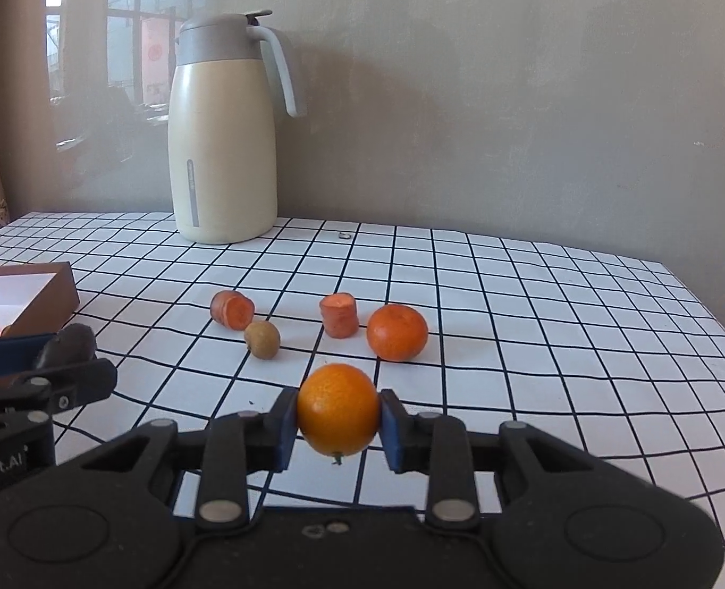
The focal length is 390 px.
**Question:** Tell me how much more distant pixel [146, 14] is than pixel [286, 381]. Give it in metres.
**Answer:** 0.164

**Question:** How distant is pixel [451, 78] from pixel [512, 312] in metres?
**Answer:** 0.307

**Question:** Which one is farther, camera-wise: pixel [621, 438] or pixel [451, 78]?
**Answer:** pixel [451, 78]

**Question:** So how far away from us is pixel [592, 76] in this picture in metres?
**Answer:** 0.409

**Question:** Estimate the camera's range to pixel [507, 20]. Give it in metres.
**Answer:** 0.396

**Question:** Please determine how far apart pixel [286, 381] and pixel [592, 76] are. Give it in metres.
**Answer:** 0.528

